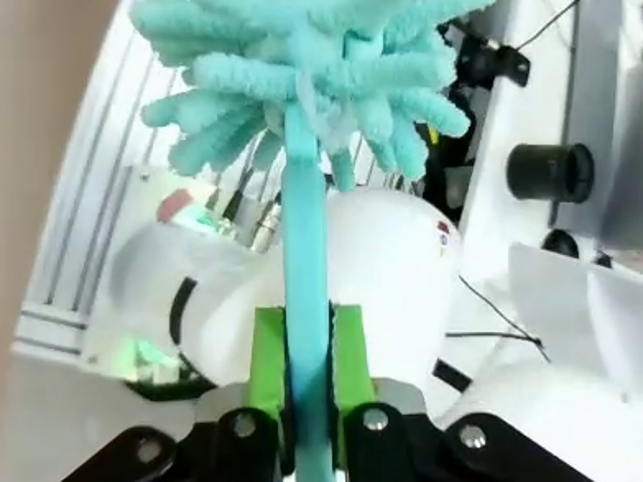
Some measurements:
[request] From where the camera sits, does pixel column 464, row 283 lie nearer than pixel column 17, row 303? Answer yes or no.
[reply] No
[request] From where the camera sits, does pixel column 114, row 35 lie nearer than pixel column 303, row 308? Answer yes or no.
[reply] No
[request] From where the camera sits, does pixel column 587, row 308 lie nearer than pixel column 415, row 188? Answer yes or no.
[reply] Yes
[request] Not the pixel distance, the real one: how far is pixel column 50, row 362 from pixel column 17, row 303? Roughly is fine.
[reply] approx 7 inches
[request] Tell me the distance between the camera and pixel column 50, row 362. Roughly is fine.
[reply] Somewhere near 24 inches.
[request] Tell me the distance between pixel column 464, row 283 and pixel column 303, row 308. Roughly is fine.
[reply] 27 inches
